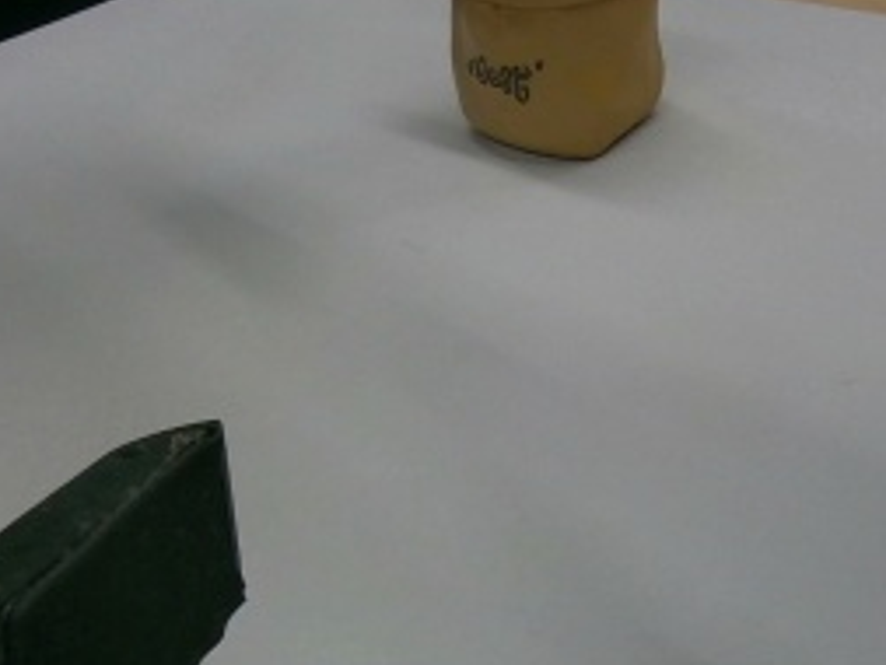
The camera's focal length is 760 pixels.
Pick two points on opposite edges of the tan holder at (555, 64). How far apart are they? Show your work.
Actual size: about 8.2 cm
Edge pixels: (453, 68), (663, 68)
Size in the image = 663 - 453 = 210 px
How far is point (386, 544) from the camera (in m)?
0.18
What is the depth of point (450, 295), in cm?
25.0
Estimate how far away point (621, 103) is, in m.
0.29
